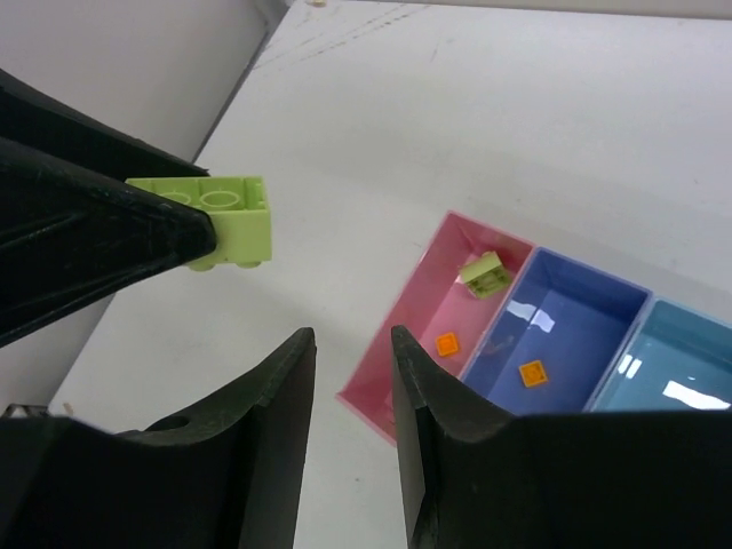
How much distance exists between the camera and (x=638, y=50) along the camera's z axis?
38.8 cm

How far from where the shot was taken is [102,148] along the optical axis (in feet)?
0.500

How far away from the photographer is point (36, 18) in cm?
52.8

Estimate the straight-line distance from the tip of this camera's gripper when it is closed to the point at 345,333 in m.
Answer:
0.289

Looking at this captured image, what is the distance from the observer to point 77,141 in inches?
5.86

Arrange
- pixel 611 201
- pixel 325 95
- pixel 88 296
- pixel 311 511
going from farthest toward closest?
1. pixel 325 95
2. pixel 311 511
3. pixel 611 201
4. pixel 88 296

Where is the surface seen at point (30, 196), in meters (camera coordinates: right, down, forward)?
(-0.086, -0.021, 0.114)

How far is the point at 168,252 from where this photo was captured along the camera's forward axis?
0.135m

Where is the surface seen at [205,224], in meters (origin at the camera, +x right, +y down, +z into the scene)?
(-0.049, -0.016, 0.136)

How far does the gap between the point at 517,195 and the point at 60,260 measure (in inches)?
14.04

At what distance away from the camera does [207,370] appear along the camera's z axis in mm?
505

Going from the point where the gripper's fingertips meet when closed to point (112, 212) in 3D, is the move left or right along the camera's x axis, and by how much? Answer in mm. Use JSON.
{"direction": "left", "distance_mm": 65}

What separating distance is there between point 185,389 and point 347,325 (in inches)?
8.51

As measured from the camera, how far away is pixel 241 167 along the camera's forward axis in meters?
0.595

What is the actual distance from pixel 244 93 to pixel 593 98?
0.467 m

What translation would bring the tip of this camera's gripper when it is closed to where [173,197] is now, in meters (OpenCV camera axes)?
(-0.061, -0.047, 0.004)

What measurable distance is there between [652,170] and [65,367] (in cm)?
82.3

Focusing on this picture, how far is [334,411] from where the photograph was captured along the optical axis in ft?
1.359

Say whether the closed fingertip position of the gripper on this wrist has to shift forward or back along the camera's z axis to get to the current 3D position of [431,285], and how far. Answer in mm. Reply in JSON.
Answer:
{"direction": "forward", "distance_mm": 218}

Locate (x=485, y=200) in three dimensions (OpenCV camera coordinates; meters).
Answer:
(0.107, -0.070, 0.411)

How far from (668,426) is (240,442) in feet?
0.176

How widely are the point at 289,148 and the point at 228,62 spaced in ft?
0.958

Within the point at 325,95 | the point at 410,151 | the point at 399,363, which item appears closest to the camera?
the point at 399,363

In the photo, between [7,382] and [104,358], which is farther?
[7,382]

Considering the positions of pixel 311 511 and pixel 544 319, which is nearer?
pixel 544 319

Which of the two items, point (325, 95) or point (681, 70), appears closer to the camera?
point (681, 70)

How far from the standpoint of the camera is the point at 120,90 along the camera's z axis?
626 millimetres
